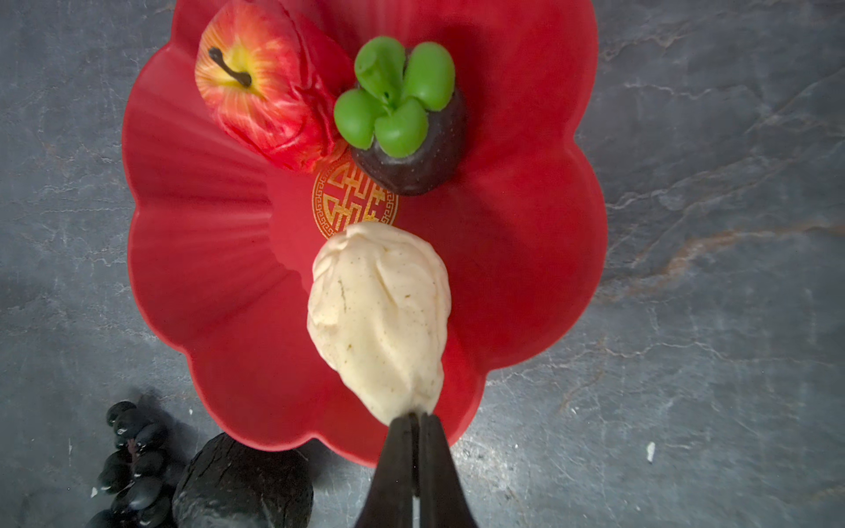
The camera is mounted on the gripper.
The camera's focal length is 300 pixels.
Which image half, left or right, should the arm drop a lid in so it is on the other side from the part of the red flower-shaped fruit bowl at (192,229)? right
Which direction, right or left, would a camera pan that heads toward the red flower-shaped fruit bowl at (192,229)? left
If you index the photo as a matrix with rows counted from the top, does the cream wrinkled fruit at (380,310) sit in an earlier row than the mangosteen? no
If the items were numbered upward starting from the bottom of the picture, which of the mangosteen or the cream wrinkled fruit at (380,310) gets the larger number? the mangosteen
